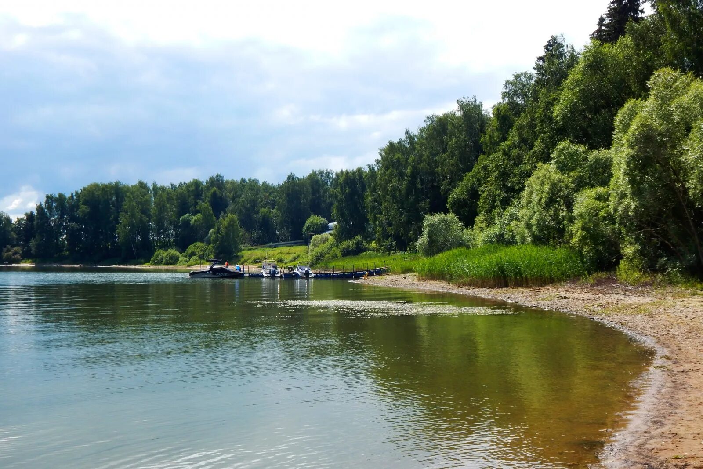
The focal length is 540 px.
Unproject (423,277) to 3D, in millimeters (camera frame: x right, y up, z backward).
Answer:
(8070, -4808, -60688)

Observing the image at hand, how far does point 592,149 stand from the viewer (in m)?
54.3

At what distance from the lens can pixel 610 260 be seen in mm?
39812

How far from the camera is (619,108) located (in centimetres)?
5212

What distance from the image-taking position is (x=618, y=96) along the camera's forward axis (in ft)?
174

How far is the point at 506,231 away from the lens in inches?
2264

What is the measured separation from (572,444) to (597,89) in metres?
51.3

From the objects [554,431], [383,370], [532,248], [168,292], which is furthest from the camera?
[168,292]

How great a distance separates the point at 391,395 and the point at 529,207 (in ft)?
131

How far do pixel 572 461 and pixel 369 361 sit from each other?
31.8 feet

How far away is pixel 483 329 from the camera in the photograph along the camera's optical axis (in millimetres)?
24547

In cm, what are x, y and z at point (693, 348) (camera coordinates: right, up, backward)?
(1141, -380, -1816)

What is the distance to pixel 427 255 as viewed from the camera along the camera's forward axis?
7006 centimetres

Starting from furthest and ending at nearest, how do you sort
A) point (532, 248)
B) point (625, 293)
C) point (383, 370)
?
point (532, 248), point (625, 293), point (383, 370)

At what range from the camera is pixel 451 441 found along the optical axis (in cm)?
1084

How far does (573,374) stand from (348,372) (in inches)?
262

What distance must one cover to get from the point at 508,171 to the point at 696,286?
1642 inches

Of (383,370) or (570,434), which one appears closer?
(570,434)

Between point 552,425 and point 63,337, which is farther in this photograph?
point 63,337

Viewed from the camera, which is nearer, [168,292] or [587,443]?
[587,443]

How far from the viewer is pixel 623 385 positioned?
14344mm

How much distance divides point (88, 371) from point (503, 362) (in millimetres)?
13467

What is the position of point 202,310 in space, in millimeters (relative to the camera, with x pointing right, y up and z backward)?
(-10022, -5151, -36625)
